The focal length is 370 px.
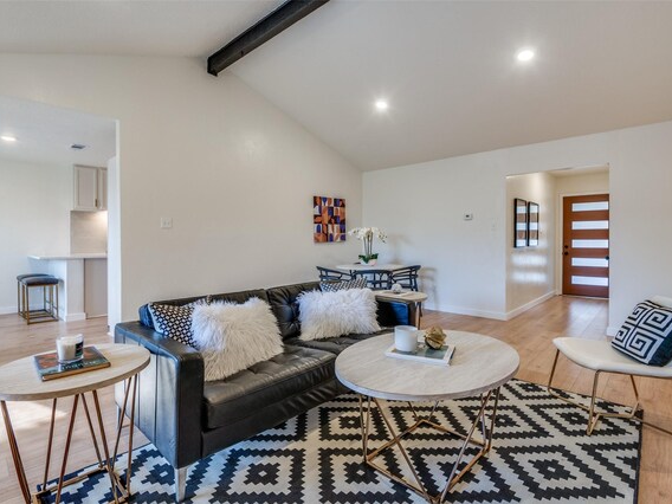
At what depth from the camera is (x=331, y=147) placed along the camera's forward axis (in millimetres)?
5713

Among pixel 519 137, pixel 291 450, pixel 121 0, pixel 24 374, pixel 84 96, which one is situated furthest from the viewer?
pixel 519 137

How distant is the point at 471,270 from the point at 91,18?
502 centimetres

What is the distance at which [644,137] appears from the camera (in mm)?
4131

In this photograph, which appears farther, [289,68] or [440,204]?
[440,204]

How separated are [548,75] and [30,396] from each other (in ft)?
14.4

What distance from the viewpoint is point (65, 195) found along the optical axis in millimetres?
5818

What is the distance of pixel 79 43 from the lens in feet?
9.62

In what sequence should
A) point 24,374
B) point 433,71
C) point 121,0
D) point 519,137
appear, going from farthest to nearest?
point 519,137 → point 433,71 → point 121,0 → point 24,374

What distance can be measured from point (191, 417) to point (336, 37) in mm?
3491

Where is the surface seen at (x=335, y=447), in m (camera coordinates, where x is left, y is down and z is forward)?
(0.01, 1.08, 2.05)

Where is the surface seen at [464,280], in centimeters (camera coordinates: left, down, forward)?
(-185, 42, 547)

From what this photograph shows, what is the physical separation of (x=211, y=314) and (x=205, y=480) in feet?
2.70

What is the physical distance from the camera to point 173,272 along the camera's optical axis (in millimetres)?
3773

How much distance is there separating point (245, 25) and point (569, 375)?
4.13m

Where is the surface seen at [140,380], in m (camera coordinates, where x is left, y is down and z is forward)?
(1.04, 0.68, 1.93)

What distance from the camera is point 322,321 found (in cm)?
277

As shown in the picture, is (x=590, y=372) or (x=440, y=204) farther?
(x=440, y=204)

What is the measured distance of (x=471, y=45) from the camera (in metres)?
3.40

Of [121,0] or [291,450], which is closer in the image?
[291,450]

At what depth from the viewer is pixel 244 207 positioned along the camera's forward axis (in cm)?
444

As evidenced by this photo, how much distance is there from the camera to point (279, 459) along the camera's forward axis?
1938 mm

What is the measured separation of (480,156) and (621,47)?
2141mm
